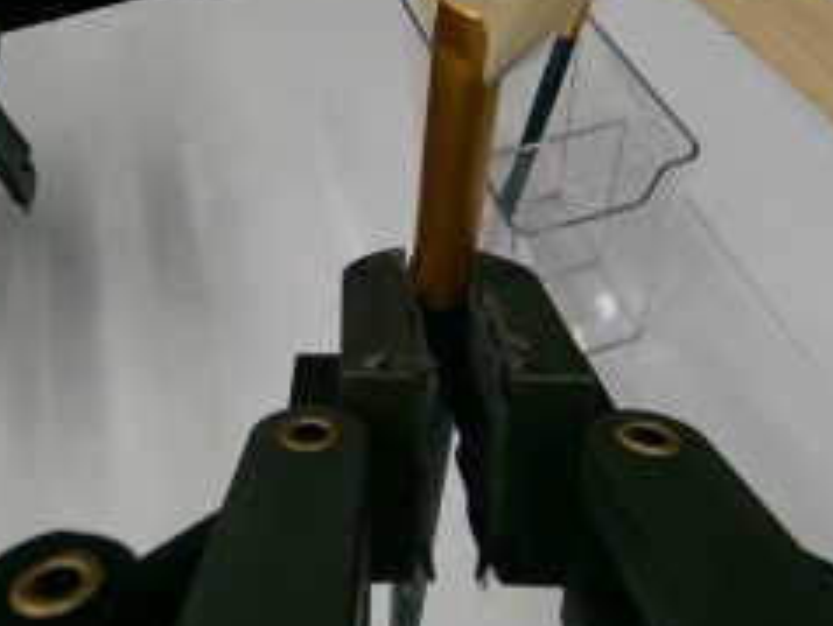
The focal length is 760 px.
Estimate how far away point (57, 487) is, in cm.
29.9
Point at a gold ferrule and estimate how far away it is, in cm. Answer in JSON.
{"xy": [463, 96], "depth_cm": 8.3}
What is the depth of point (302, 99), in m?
0.434
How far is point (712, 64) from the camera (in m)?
0.412
